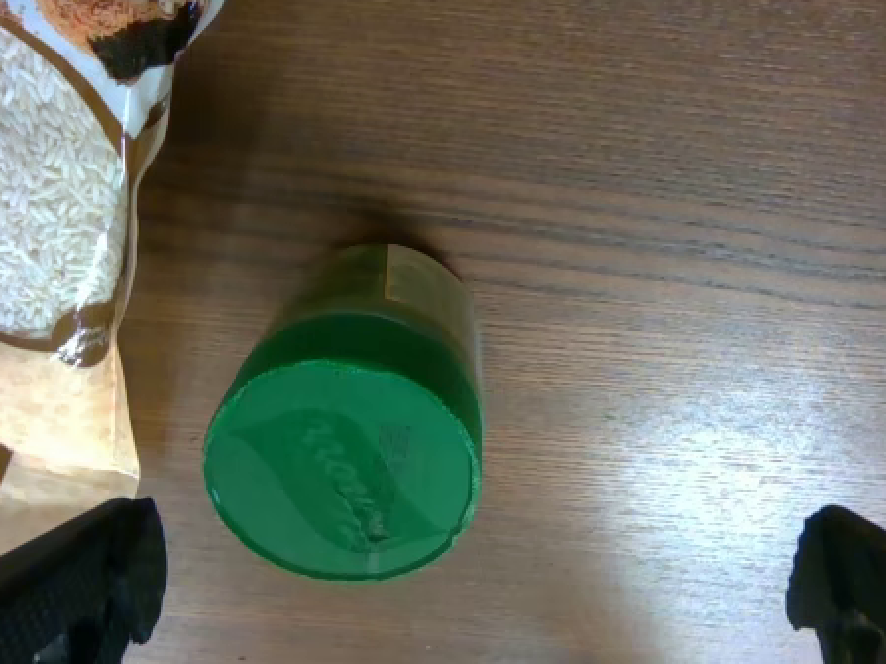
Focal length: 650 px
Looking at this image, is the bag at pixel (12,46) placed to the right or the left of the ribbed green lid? left
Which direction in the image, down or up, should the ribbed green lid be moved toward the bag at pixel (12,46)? up
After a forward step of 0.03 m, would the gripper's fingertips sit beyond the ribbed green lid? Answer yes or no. no
